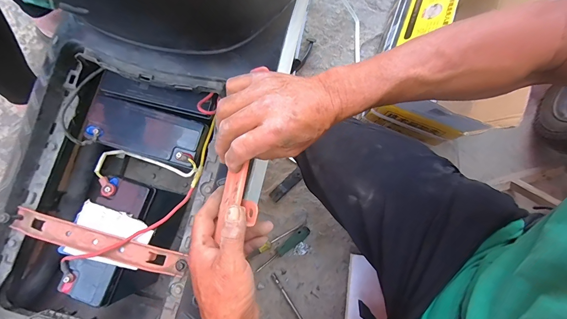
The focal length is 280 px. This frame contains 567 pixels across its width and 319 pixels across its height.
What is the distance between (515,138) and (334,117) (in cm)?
76.0

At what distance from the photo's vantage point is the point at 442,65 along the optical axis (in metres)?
0.28

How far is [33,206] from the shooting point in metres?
0.42

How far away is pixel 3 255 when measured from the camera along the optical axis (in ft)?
1.36

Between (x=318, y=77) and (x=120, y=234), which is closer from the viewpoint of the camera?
(x=318, y=77)

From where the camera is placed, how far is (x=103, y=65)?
415 mm

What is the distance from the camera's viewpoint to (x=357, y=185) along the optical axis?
471 mm

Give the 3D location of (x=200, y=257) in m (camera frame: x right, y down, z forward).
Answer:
(-0.084, 0.099, 0.285)

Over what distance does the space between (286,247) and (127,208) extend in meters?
0.40

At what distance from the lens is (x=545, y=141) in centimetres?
72.6

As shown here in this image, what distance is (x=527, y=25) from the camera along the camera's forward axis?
263 millimetres

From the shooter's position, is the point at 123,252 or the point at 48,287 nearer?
the point at 123,252

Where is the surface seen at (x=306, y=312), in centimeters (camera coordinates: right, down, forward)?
(5.7, 37.7, 69.7)

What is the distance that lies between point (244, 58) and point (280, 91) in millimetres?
154

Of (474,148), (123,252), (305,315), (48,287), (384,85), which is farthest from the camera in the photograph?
(474,148)

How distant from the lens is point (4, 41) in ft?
1.94

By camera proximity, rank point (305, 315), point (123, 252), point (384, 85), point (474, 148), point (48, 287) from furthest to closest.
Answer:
point (474, 148) → point (305, 315) → point (48, 287) → point (123, 252) → point (384, 85)

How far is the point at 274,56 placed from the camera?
437mm

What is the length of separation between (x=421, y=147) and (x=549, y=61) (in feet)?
0.76

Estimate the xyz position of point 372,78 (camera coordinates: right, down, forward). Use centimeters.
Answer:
(9.1, -8.3, 28.9)

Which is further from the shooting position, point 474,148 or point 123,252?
point 474,148

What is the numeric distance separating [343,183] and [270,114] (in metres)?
0.26

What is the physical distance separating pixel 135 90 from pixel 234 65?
16.2 centimetres
